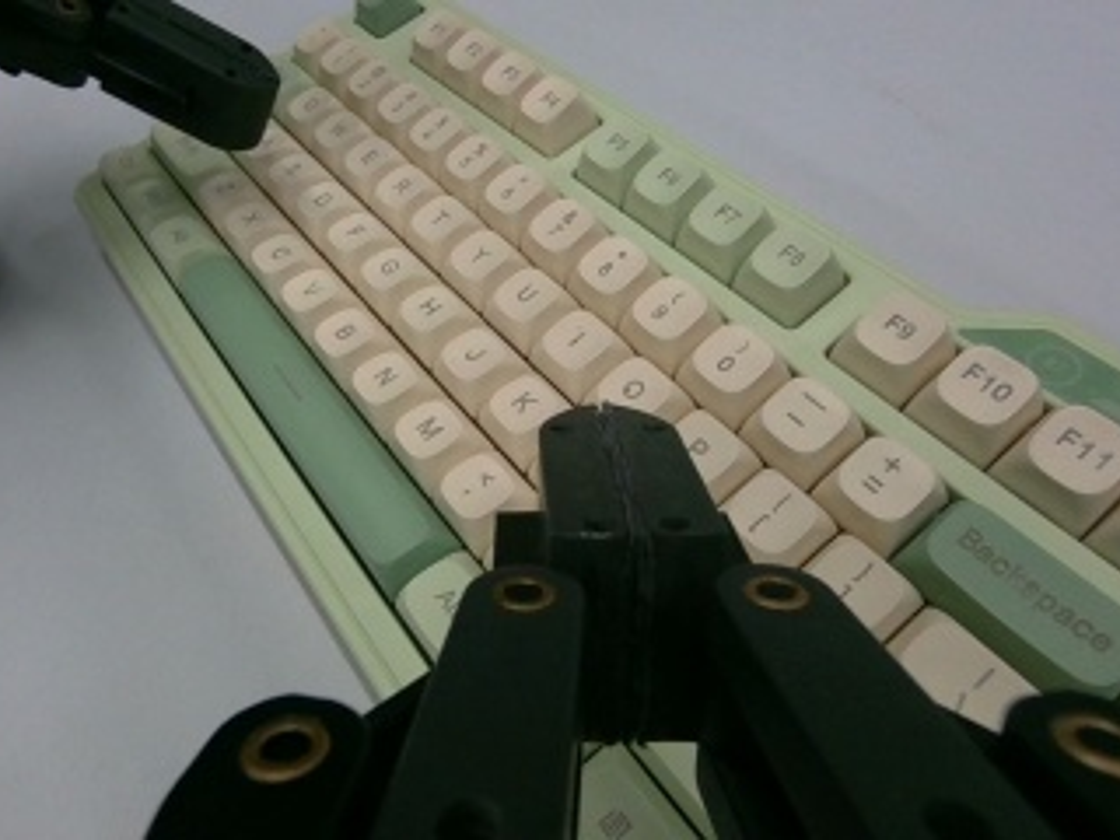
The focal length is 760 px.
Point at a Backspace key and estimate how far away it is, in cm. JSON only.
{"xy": [1030, 596], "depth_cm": 12.2}
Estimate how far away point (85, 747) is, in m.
0.167
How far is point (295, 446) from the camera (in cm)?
17.1
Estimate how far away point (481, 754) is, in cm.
5.0
